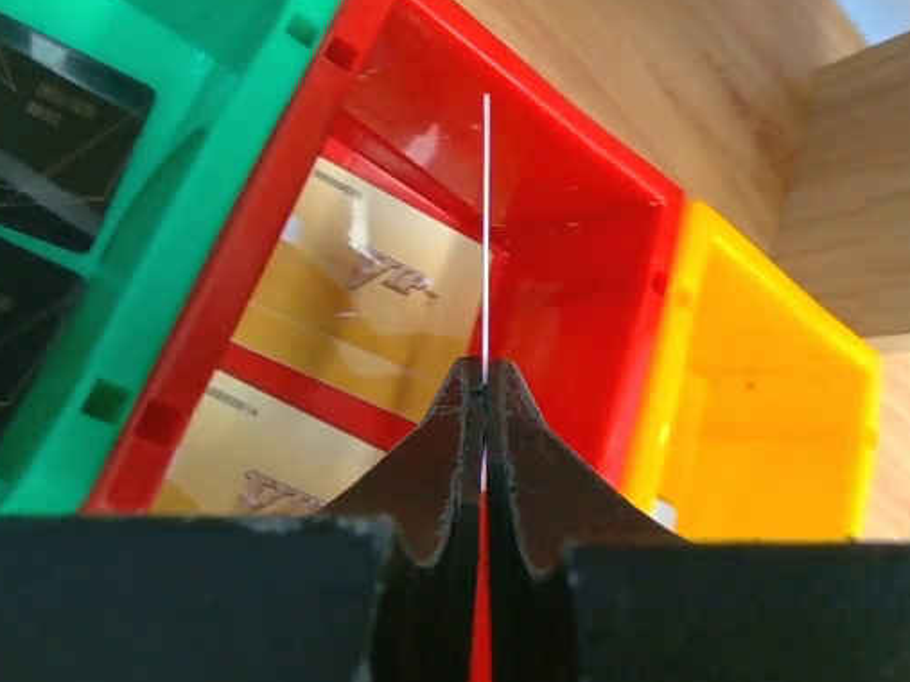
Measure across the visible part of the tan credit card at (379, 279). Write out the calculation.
Physical size ≈ 6.7 cm
Edges: (330, 385), (413, 208)
Apparent size = √((413 - 330)² + (385 - 208)²) = 195 px
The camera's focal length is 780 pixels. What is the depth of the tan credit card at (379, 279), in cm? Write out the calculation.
Distance = focal length × physical size / apparent size = 780 × 6.7 / 195 = 26.8 cm
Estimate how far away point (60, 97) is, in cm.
20.9
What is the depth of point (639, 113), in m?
0.36
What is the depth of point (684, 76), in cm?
38.2
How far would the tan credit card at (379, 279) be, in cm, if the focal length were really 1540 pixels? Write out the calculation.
Distance = focal length × physical size / apparent size = 1540 × 6.7 / 195 = 52.9 cm
